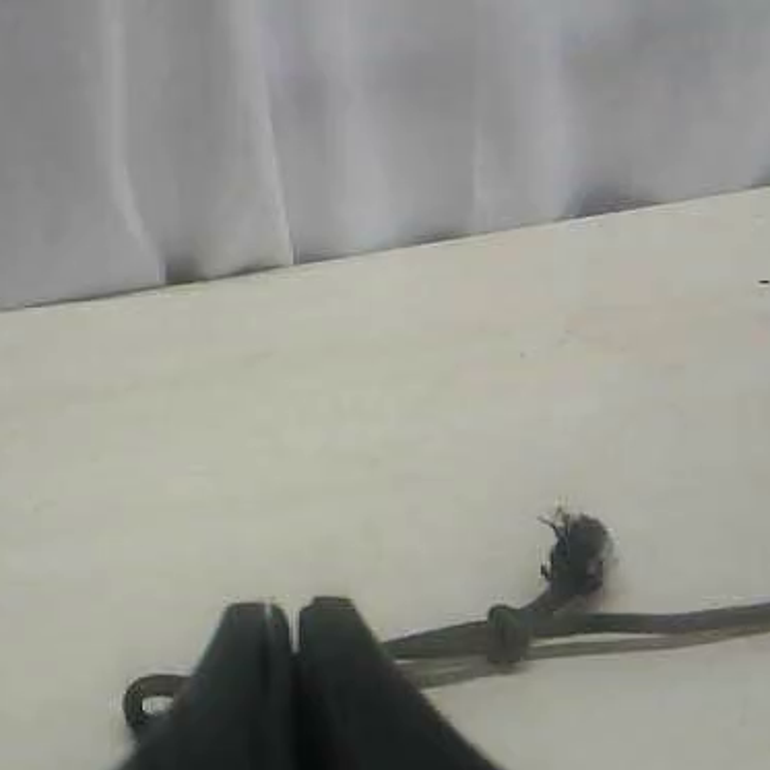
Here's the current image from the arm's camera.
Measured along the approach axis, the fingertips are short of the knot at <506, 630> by 221 millimeters.
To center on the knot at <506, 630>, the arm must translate right.
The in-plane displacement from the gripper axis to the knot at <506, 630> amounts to 79 millimeters right and 119 millimeters down.
